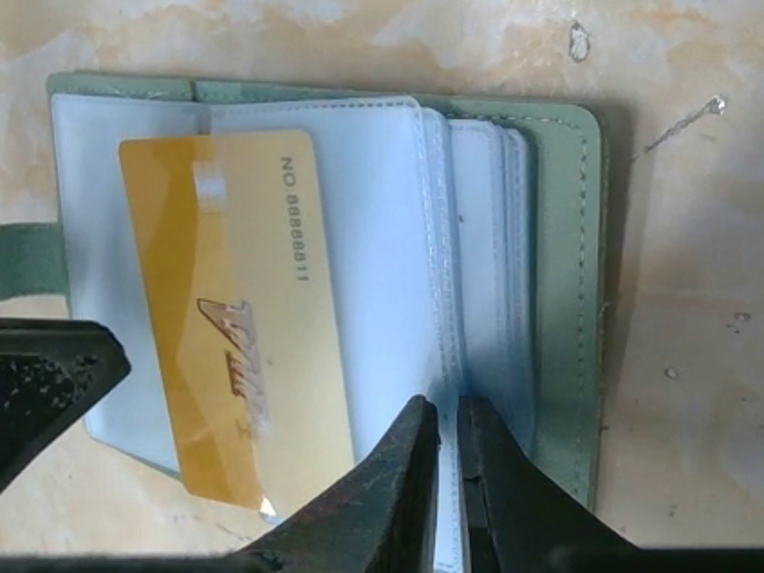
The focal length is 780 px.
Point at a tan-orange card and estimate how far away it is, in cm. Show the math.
Location: (224, 196)
Edges: (214, 136), (269, 502)
Size in pixels = sqrt((269 - 214)^2 + (502 - 136)^2) = 370 px
Physical size: about 8.1 cm
Depth = focal length * physical size / size in pixels = 780 * 8.1 / 370 = 17.1 cm
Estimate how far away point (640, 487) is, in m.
0.143
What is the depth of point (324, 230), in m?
0.149
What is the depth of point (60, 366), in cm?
17.6
